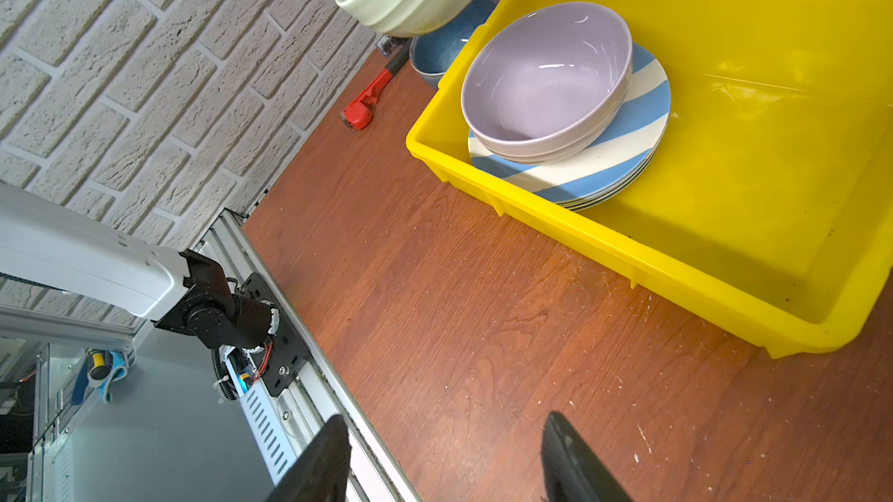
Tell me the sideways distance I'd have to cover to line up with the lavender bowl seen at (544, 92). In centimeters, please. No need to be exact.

11 cm to the right.

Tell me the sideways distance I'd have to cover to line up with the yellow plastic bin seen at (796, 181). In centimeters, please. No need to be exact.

30 cm to the right.

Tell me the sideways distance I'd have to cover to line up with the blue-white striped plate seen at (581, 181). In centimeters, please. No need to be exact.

13 cm to the right.

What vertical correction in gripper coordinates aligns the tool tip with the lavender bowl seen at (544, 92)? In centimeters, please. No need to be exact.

Move 5 cm up.

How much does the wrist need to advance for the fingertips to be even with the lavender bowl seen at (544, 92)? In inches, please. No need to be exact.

About 13 in, forward only.

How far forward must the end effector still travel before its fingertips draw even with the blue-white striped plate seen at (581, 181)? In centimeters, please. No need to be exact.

Around 25 cm to go.

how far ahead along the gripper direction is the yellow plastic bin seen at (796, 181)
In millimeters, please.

212 mm or so.

